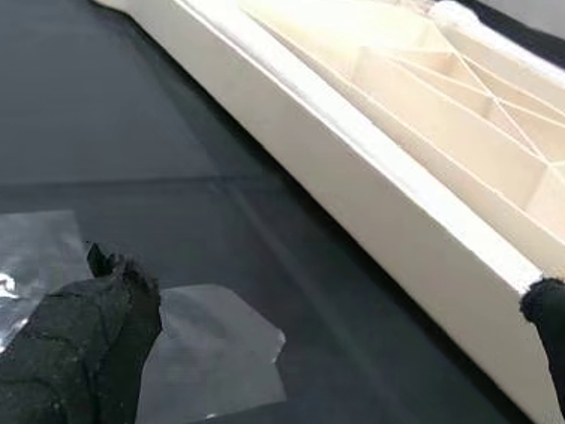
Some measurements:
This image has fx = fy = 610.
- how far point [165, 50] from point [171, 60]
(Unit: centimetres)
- approximately 1.5 cm
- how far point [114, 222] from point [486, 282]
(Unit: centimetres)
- approximately 12.8 cm
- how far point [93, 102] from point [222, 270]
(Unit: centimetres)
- approximately 13.0 cm
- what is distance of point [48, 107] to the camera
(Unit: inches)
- approximately 11.0 in
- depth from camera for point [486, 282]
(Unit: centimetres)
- approximately 17.9 cm
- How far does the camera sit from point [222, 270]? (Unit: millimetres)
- approximately 211 mm
